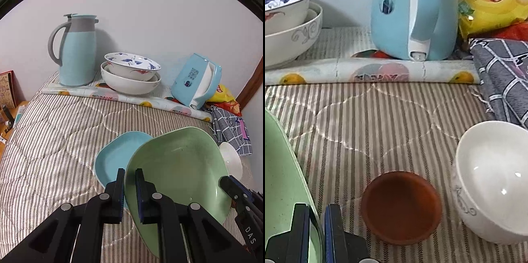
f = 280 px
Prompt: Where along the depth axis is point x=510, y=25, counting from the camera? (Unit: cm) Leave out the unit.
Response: 44.6

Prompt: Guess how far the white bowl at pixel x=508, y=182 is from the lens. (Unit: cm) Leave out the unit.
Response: 27.6

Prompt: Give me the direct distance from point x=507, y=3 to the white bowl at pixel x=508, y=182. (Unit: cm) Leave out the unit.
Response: 32.7

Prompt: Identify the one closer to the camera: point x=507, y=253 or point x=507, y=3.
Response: point x=507, y=253

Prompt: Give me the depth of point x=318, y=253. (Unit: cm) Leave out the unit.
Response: 11.5

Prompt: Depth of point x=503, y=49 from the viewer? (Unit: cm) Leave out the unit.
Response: 37.1

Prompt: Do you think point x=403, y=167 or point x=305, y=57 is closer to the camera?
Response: point x=403, y=167

